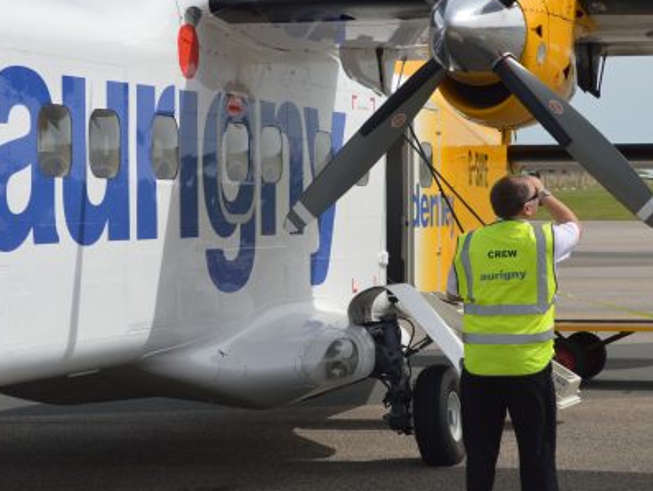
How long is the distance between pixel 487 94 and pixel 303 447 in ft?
10.7

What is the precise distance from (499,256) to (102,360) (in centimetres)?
257

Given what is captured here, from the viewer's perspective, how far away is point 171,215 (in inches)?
375

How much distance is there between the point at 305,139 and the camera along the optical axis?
37.3 ft

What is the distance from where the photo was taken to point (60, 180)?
8.33 meters

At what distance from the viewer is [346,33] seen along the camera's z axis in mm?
10839

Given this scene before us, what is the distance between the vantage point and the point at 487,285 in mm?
7733

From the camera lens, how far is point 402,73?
42.0ft

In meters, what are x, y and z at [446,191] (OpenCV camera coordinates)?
(1.12, -0.50, 13.70)

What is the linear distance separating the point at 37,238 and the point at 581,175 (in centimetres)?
924

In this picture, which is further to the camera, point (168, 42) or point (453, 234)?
point (453, 234)

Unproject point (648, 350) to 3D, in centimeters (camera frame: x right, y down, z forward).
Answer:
(396, 129, 1784)

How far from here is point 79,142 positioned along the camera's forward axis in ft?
27.9

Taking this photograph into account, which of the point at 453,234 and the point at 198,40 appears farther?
the point at 453,234

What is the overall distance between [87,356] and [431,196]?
569 centimetres

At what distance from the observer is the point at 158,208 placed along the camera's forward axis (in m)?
9.37

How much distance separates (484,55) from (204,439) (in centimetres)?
434

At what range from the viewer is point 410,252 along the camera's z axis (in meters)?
13.0

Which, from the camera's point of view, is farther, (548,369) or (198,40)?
(198,40)

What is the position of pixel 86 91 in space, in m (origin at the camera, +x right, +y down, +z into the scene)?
(-1.39, -0.89, 8.58)

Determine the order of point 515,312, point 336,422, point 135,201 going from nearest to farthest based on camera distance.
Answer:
point 515,312, point 135,201, point 336,422

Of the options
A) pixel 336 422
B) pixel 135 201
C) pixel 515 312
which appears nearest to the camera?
pixel 515 312

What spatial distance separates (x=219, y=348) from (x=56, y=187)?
2.18 meters
